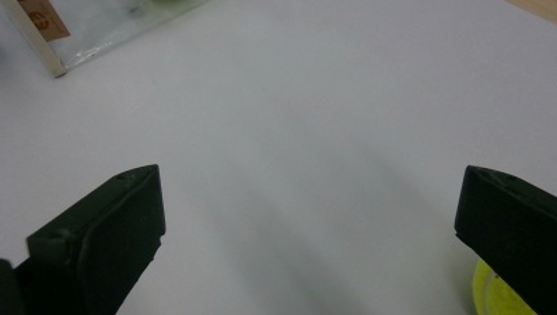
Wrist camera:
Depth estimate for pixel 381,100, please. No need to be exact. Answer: I'd say 9 in.
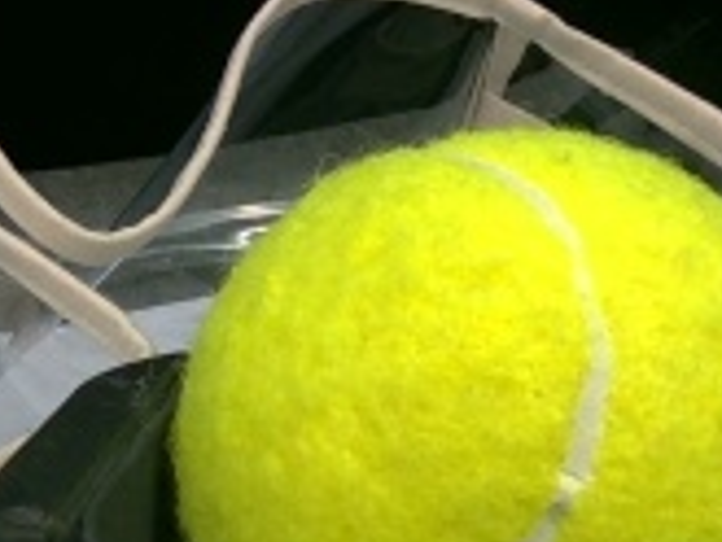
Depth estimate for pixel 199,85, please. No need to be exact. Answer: I'd say 55 in.
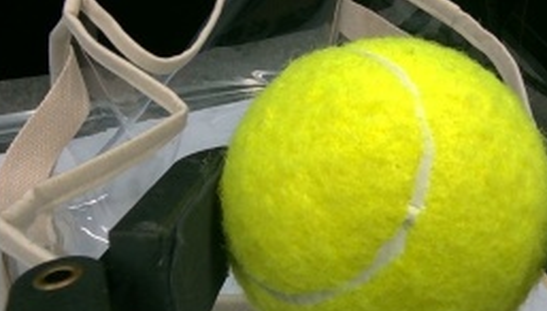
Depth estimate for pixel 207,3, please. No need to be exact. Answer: I'd say 53 in.
